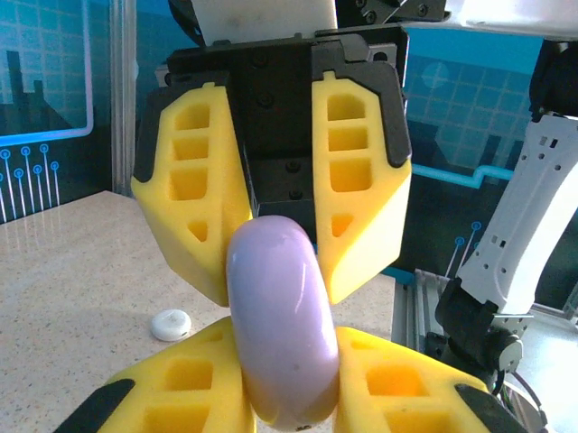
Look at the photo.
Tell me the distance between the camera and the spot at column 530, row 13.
23.4 centimetres.

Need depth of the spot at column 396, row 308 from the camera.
62.4 centimetres.

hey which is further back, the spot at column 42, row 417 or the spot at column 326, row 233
The spot at column 42, row 417.

